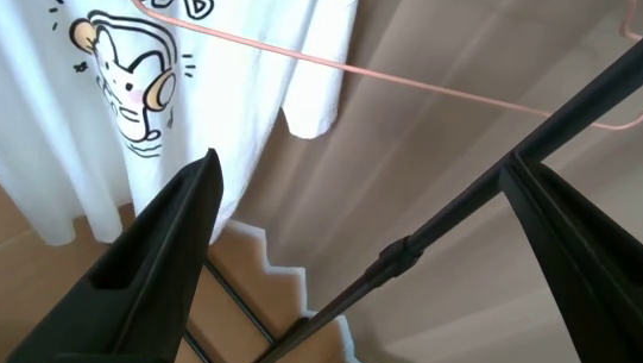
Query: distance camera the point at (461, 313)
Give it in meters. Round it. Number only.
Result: 0.73
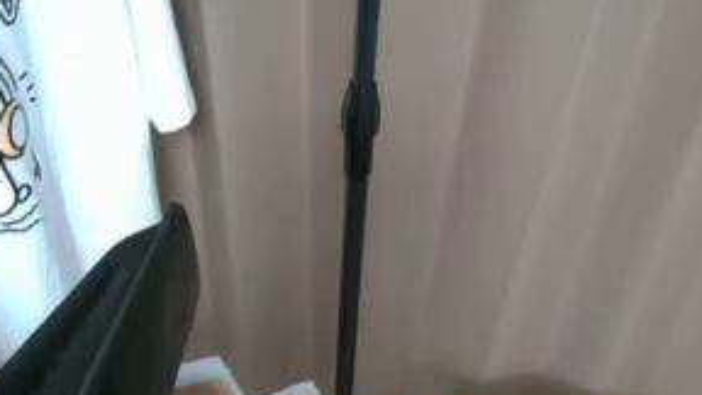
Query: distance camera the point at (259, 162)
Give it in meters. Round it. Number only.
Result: 1.08
